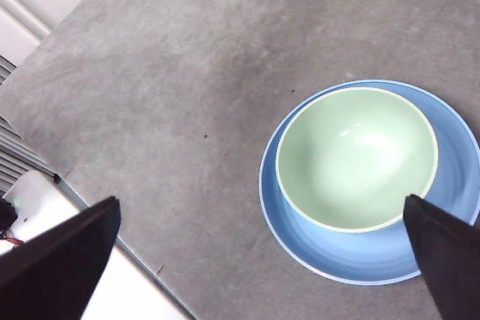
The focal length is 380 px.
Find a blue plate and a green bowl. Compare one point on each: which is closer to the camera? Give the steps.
Blue plate: pixel (377, 257), depth ≈ 33.1 cm
Green bowl: pixel (358, 150), depth ≈ 39.0 cm
Comparison: 33.1 < 39.0
Closer: blue plate
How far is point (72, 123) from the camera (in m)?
0.581
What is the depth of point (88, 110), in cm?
58.4
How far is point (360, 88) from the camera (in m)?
0.364
